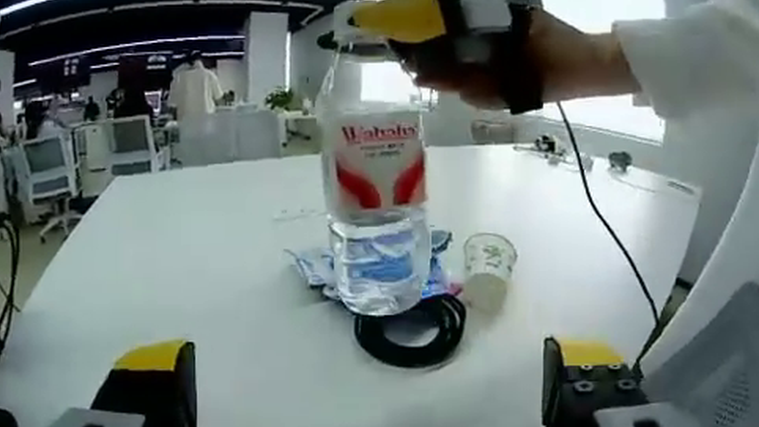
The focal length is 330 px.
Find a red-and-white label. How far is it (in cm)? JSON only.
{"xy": [375, 153], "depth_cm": 15.8}
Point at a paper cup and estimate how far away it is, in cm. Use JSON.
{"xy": [490, 256], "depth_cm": 36.7}
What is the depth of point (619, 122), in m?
1.89
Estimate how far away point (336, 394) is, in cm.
24.1
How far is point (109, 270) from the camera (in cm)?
38.1
